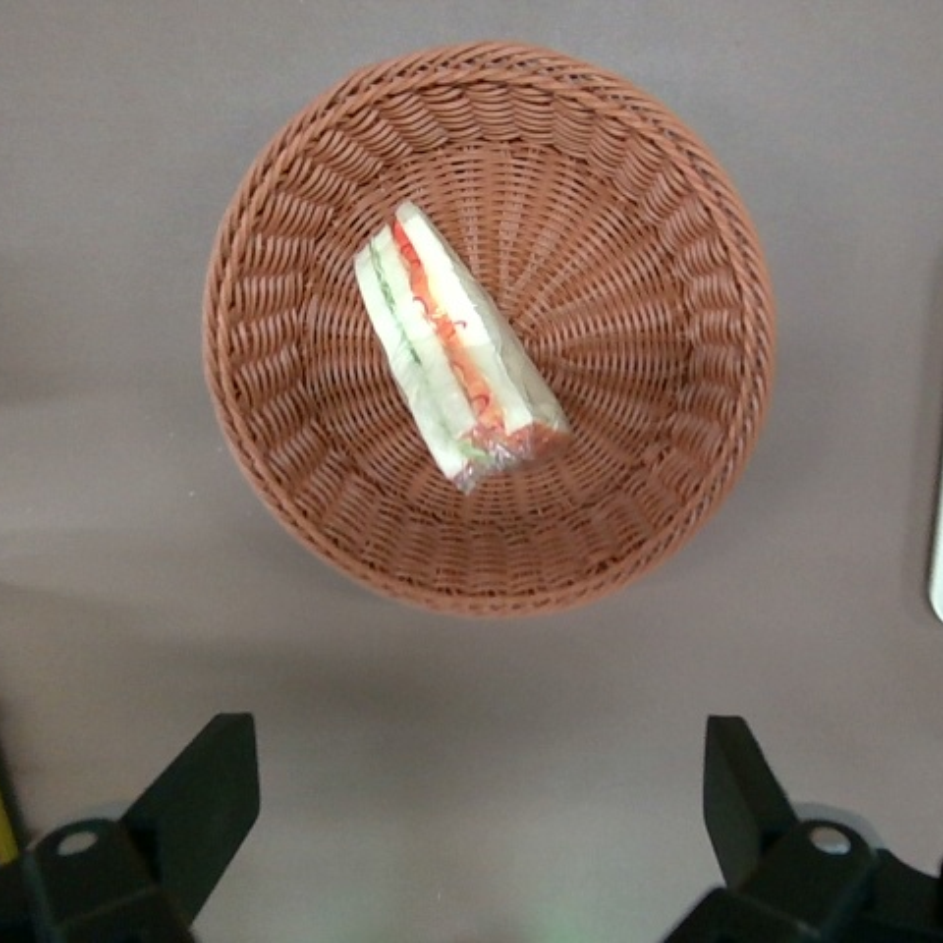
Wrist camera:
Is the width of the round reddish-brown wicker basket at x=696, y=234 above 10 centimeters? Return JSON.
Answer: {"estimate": true}
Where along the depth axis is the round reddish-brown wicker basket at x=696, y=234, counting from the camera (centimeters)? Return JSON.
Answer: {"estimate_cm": 38.5}
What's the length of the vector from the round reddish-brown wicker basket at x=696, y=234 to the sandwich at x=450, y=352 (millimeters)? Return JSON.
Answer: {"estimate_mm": 144}
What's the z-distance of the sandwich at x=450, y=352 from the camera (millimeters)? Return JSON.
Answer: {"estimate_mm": 340}
